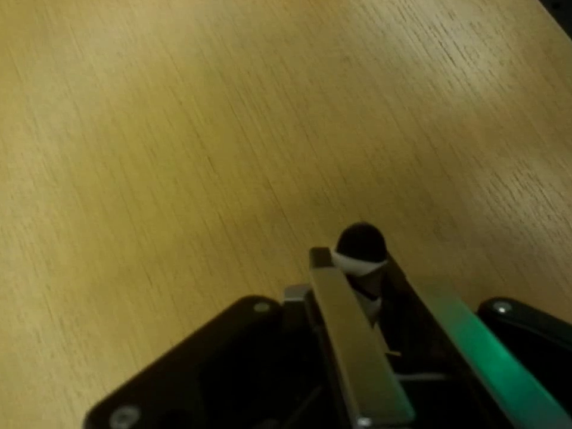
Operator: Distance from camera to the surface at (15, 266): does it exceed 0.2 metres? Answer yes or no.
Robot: Yes.
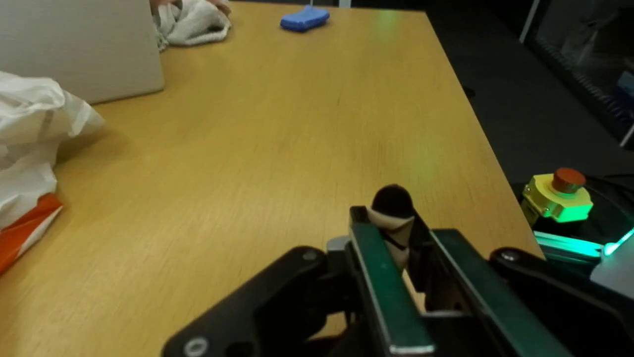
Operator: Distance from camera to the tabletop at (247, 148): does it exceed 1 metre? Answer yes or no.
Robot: No.
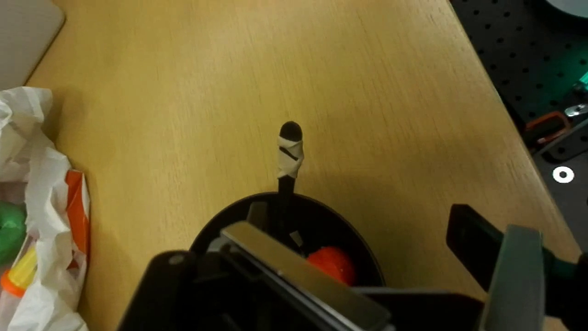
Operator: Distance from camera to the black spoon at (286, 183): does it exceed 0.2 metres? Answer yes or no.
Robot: Yes.
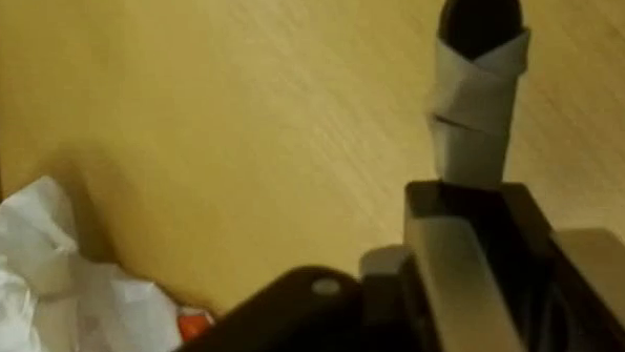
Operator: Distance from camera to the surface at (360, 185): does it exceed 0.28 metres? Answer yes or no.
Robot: Yes.
